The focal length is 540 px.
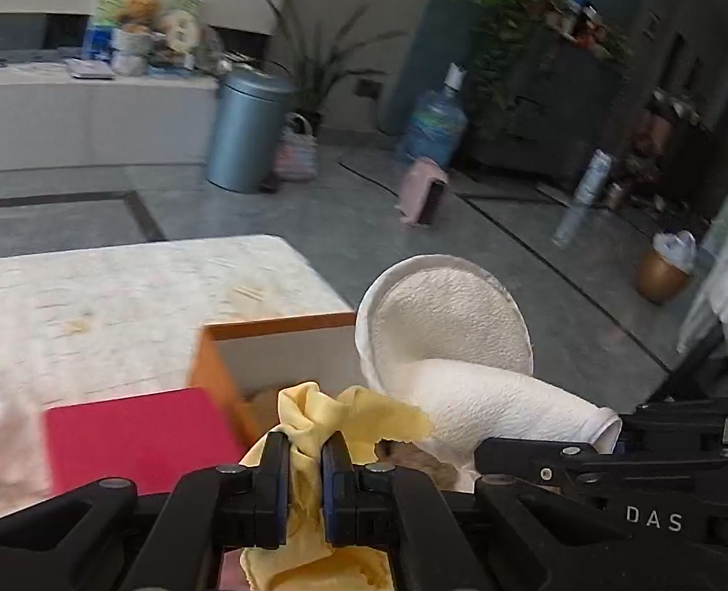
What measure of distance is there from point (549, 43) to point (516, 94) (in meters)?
0.34

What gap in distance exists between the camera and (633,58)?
3.44 m

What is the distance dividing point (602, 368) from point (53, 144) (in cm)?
196.4

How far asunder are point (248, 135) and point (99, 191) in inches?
20.22

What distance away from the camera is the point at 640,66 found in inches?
141.50

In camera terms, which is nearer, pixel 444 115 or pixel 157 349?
pixel 157 349

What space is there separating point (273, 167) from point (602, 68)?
2.33 metres

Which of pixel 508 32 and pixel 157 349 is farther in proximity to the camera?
pixel 508 32

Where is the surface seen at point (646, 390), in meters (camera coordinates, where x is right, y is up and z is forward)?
(1.016, -0.326, 1.722)

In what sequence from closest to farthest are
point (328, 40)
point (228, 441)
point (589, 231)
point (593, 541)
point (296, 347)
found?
point (593, 541), point (228, 441), point (296, 347), point (328, 40), point (589, 231)

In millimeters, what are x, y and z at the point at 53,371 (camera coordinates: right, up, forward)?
(-280, -68, 427)

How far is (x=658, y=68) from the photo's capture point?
12.454 ft

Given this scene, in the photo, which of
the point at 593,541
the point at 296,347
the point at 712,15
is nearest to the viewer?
the point at 593,541

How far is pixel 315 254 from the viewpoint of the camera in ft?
5.41

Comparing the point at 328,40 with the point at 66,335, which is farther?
the point at 328,40

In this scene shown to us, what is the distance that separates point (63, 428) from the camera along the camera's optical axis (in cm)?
26.3

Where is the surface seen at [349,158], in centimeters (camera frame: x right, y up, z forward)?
(-6.0, 63.0, 243.1)

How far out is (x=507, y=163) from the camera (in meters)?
2.95

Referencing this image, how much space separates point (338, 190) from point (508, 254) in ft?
2.45

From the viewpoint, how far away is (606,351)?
6.058 feet

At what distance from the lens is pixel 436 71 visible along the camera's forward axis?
8.430 feet

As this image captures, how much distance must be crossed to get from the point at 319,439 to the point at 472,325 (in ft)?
0.40

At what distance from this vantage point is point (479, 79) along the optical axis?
263.6cm
